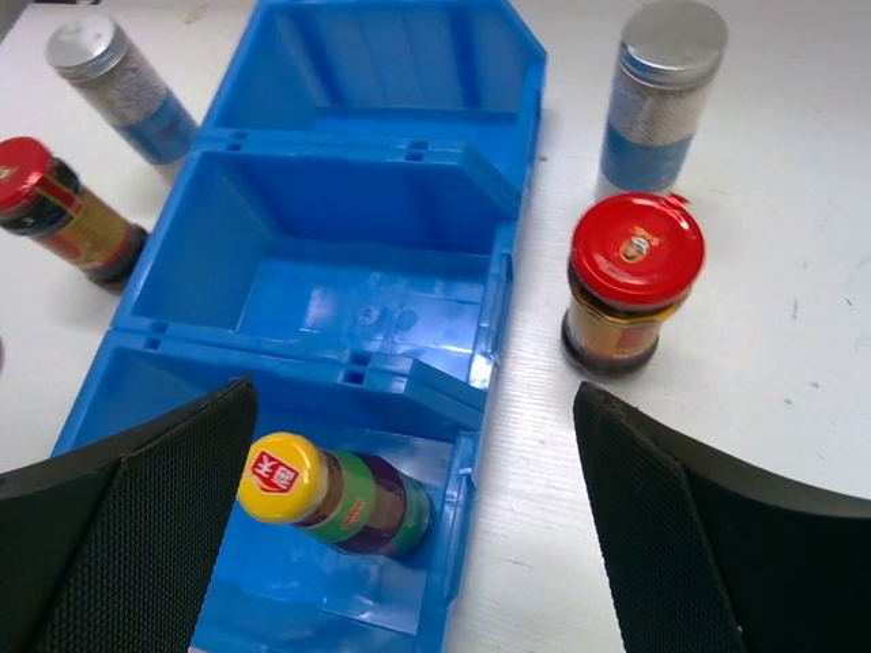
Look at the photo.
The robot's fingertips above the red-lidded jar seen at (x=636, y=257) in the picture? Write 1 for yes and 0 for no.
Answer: 0
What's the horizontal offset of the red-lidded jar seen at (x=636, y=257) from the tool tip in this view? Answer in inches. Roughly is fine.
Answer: 4 inches to the right
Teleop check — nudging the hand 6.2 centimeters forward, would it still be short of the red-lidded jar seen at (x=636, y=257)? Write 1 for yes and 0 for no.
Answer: 1
